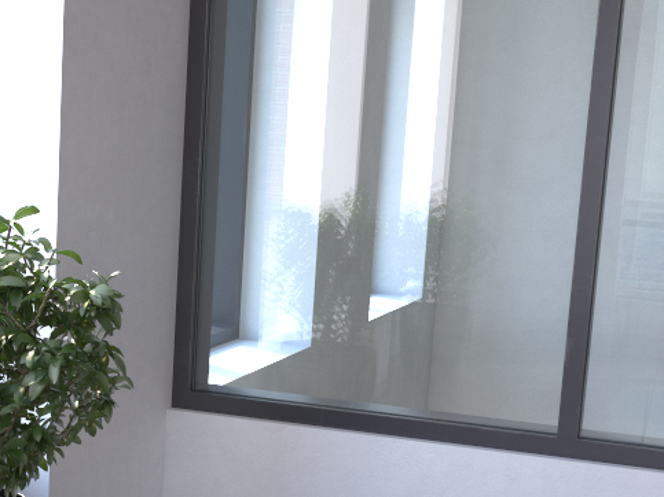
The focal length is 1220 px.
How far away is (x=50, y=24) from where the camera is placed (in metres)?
3.12

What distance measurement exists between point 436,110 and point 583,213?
1.75 ft

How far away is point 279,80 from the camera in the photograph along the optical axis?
381cm

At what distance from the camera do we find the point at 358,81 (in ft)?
12.3

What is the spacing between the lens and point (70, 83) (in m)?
3.16

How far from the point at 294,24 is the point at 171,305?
0.95 m

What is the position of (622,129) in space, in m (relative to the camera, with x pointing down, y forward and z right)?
(-0.34, 3.52, 0.83)

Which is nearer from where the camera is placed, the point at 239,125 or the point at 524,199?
the point at 524,199

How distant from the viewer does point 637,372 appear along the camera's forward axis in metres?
3.54

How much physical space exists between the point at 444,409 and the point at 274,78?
115 cm

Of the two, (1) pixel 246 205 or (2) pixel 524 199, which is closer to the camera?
(2) pixel 524 199

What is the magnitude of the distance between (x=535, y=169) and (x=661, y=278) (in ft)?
1.58

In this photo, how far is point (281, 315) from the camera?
3.84 metres

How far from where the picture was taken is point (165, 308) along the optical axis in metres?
3.84

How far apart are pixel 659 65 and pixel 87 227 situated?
5.42ft

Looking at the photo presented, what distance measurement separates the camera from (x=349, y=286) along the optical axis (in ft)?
12.4

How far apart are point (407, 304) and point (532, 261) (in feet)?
1.31

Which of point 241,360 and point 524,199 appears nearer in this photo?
point 524,199

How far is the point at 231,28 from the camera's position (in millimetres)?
3842

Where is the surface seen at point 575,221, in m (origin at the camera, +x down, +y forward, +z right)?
(-0.08, 3.57, 0.71)

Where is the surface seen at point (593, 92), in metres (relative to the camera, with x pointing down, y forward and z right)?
(-0.44, 3.52, 0.74)
